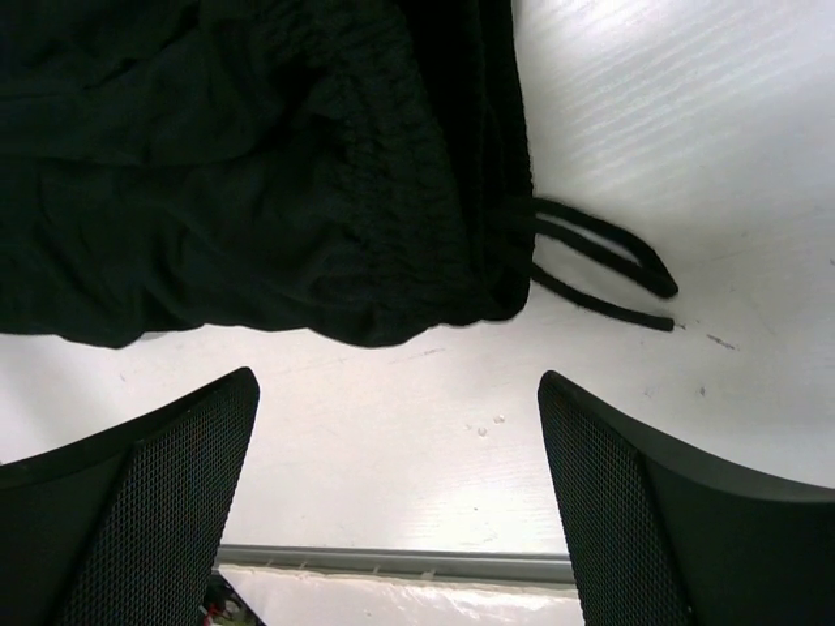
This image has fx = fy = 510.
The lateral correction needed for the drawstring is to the right.
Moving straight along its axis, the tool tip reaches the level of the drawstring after 60 millimeters.
